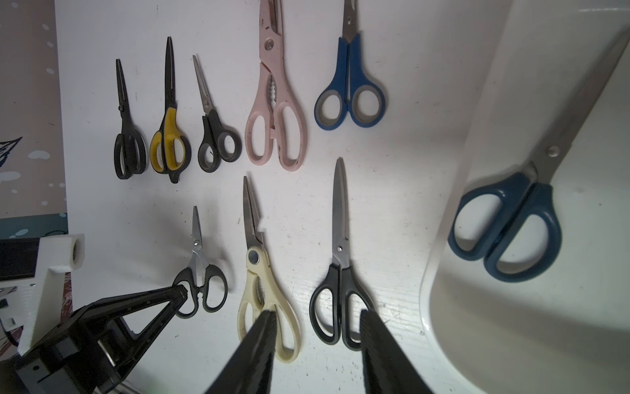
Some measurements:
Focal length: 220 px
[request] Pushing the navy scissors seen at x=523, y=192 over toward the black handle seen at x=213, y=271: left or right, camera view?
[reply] left
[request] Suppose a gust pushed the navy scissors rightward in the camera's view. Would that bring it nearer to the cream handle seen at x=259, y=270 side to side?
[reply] no
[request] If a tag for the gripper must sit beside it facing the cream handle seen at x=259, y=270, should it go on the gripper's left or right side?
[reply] left
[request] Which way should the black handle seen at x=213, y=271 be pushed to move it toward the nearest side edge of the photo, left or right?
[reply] left
